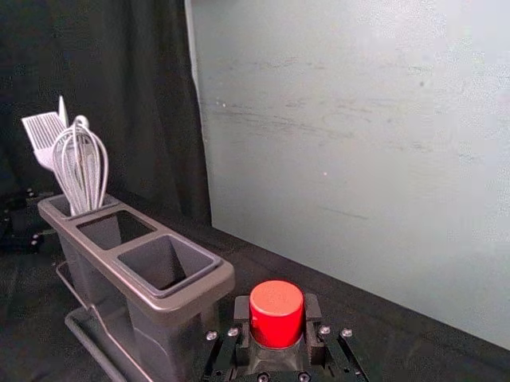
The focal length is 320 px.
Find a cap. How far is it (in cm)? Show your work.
Position in the image: (272, 329)
Opposite edges: (276, 280), (276, 347)
Apparent span = 347 − 280 = 67 px
Physical span ≈ 3.0 cm
Distance from the camera = focal length × physical span / apparent span = 320 × 3.0 / 67 = 14.3 cm
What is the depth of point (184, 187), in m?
0.987
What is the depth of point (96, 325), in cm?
36.4
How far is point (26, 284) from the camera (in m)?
0.445
